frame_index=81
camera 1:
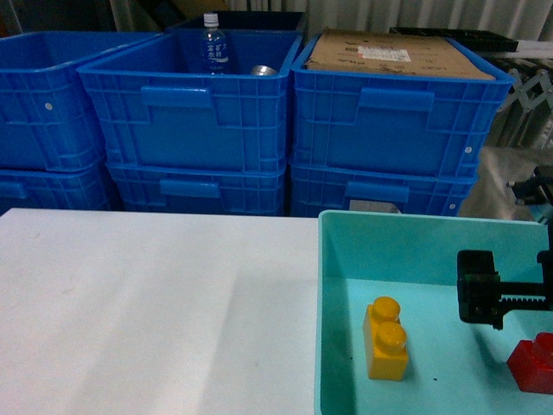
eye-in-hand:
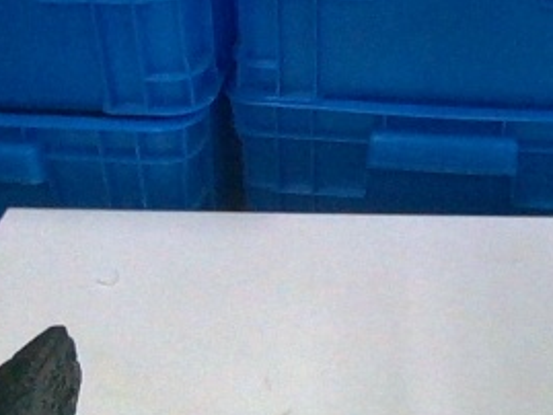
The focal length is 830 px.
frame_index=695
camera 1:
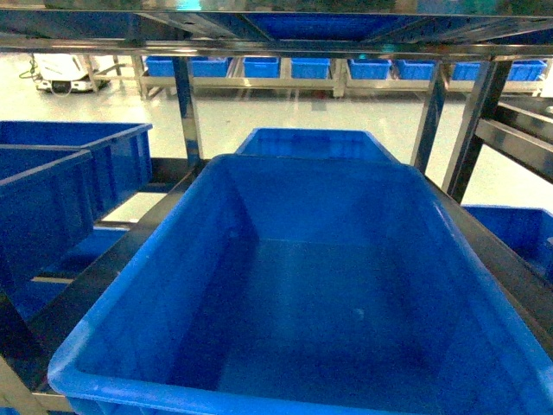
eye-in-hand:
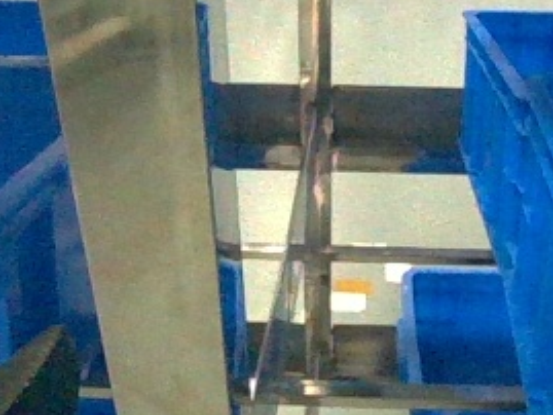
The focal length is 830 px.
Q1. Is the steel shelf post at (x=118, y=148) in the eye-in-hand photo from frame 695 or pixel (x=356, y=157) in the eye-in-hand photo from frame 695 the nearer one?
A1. the steel shelf post at (x=118, y=148) in the eye-in-hand photo from frame 695

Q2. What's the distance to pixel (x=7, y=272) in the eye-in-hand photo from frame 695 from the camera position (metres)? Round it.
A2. around 0.41 m

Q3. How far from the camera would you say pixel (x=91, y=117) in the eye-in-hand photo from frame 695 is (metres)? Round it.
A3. around 0.21 m

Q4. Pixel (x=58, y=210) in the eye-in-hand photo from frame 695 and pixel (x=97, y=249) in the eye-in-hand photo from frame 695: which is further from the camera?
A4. pixel (x=58, y=210) in the eye-in-hand photo from frame 695

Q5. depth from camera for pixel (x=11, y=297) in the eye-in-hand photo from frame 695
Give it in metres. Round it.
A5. around 0.42 m

